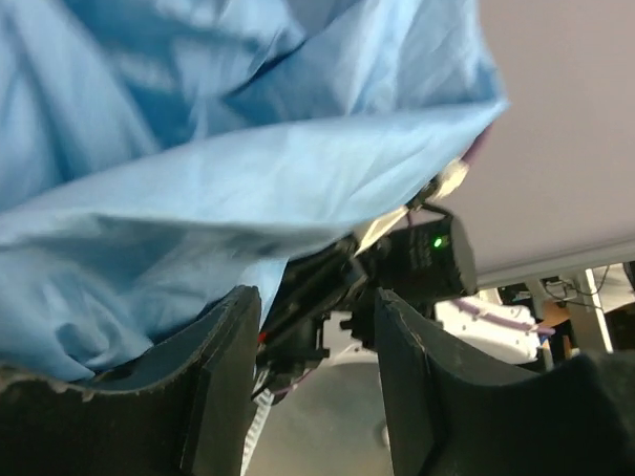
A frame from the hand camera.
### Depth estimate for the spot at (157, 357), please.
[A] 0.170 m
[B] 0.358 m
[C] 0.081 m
C

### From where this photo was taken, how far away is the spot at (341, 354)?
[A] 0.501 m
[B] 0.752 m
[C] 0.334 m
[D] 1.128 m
A

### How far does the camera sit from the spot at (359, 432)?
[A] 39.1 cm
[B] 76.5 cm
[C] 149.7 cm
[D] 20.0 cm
B

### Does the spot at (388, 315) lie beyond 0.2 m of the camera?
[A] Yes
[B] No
B

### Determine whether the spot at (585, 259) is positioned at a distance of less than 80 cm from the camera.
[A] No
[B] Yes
B

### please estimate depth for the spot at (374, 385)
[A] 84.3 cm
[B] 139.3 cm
A

